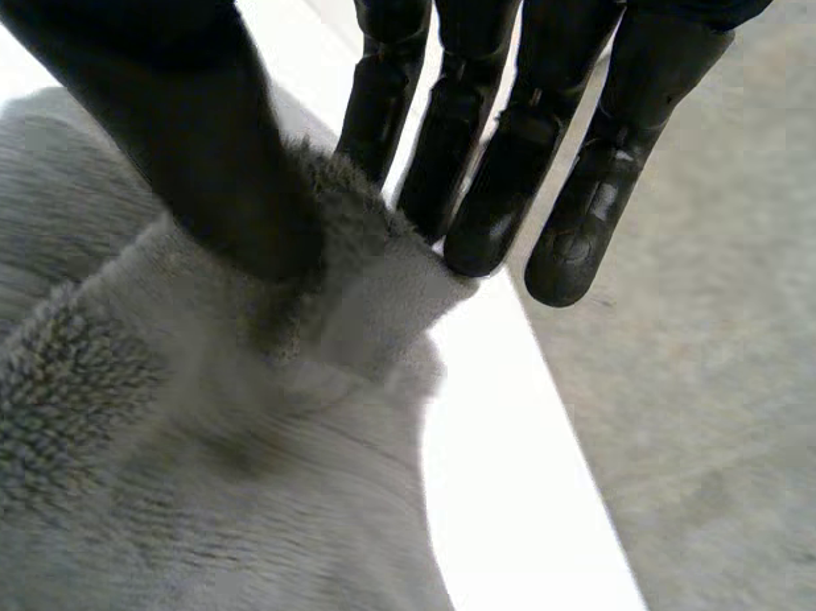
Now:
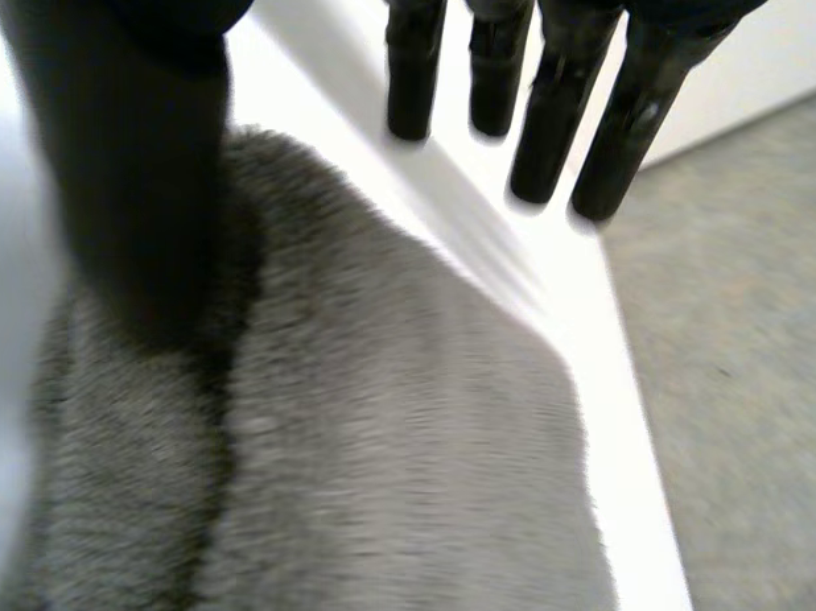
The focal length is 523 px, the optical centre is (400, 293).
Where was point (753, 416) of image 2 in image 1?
[635, 337]
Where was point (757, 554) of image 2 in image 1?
[657, 463]
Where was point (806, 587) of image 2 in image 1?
[699, 481]
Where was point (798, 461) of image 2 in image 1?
[678, 369]
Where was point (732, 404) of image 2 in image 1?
[616, 331]
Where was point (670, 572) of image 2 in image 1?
[584, 498]
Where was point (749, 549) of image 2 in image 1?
[650, 460]
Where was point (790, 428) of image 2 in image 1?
[667, 341]
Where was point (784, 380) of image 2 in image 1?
[656, 299]
